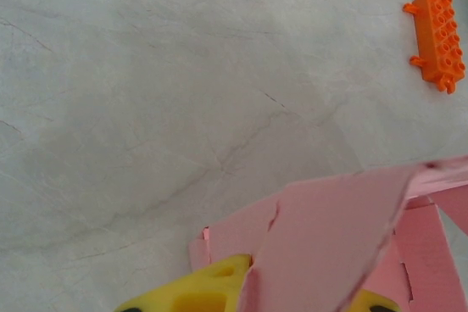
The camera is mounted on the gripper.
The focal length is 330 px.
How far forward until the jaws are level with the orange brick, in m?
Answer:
About 0.238m.
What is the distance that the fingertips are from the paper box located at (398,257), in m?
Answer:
About 0.167m.
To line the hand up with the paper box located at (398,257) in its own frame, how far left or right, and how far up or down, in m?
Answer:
Right 0.098m / down 0.092m.
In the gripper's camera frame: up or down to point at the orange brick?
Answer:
Up.
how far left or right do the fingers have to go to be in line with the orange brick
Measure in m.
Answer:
Right 0.173m.
